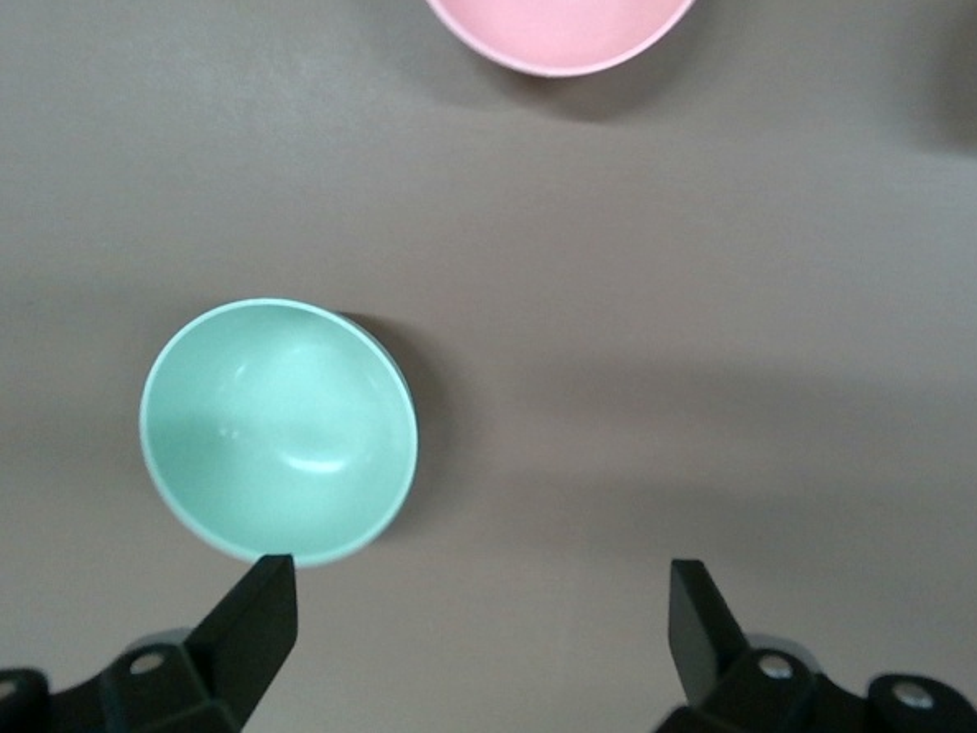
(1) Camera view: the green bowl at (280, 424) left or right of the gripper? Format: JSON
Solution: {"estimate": "left"}
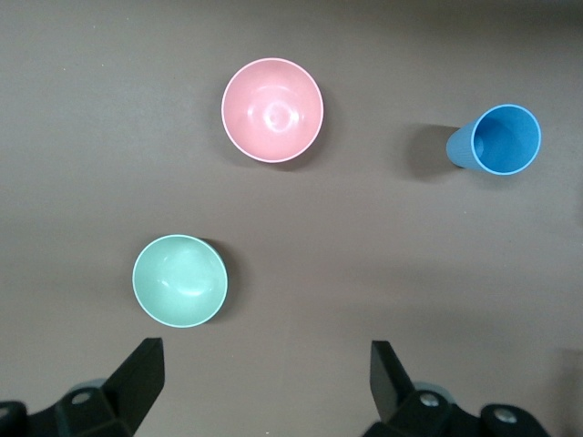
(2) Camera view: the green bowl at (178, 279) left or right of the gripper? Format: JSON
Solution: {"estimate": "left"}
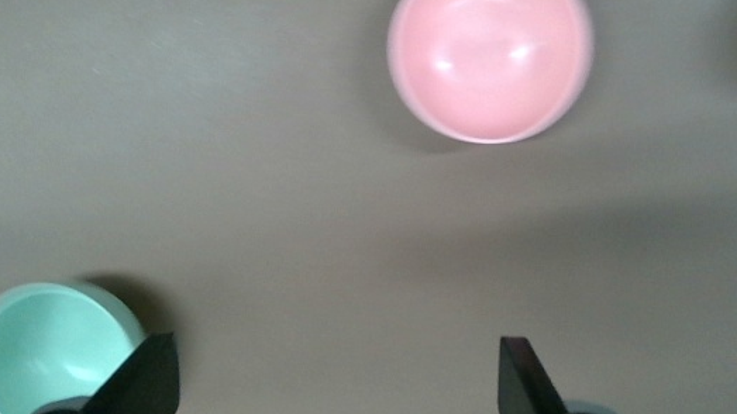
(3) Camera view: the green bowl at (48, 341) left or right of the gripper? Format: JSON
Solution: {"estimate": "left"}
